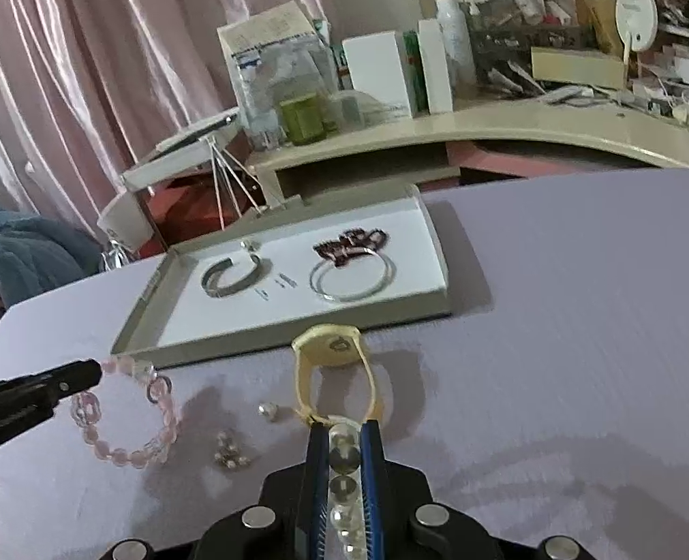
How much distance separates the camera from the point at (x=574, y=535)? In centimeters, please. approx. 15.4 centimeters
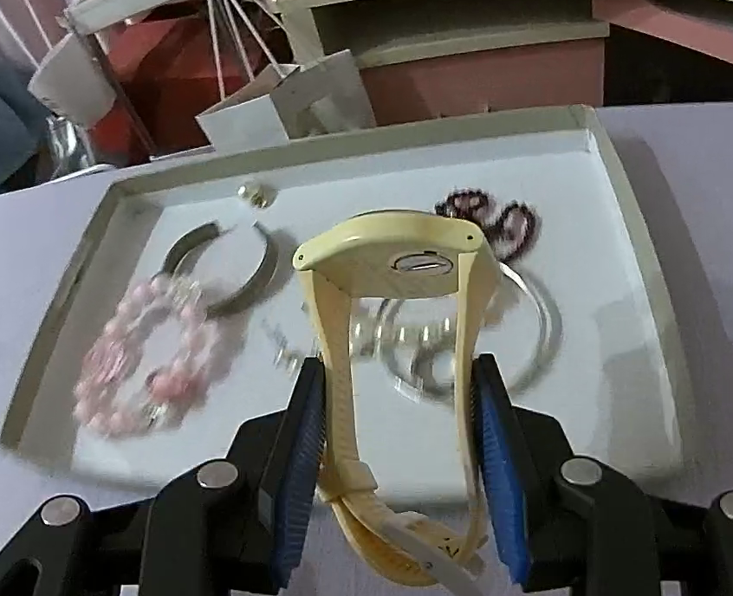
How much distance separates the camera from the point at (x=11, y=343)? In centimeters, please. approx. 29.4 centimeters
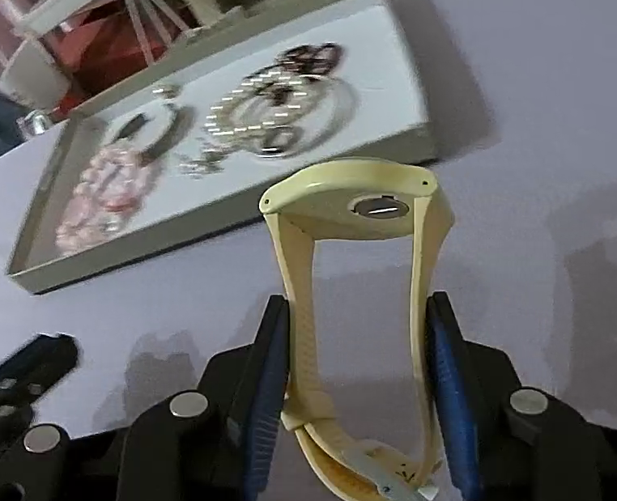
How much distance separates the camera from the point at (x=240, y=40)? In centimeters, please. approx. 37.4 centimeters
